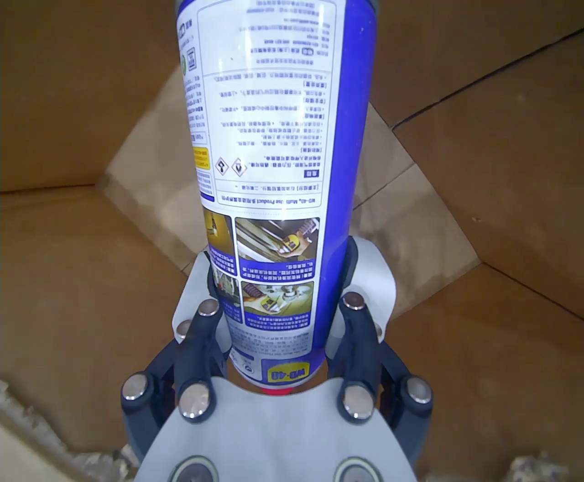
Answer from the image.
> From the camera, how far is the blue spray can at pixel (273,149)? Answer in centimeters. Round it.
It's roughly 6 cm from the lens.
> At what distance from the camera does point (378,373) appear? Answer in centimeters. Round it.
About 7 cm from the camera.
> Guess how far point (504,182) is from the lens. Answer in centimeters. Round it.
Estimated at 10 cm.
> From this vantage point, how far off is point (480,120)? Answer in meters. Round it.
Looks like 0.08 m.
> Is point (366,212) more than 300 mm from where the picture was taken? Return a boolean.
false
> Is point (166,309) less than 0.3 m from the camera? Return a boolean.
true
